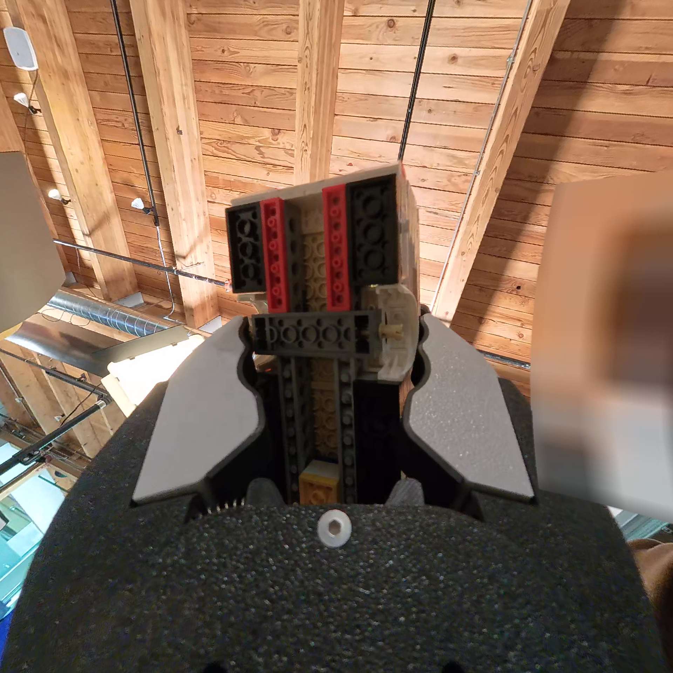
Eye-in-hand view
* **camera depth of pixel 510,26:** 1.644 metres
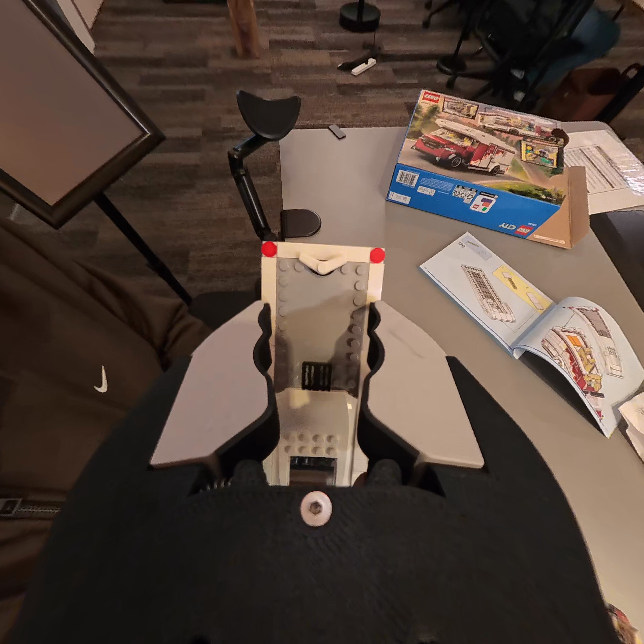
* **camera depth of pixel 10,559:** 0.197 metres
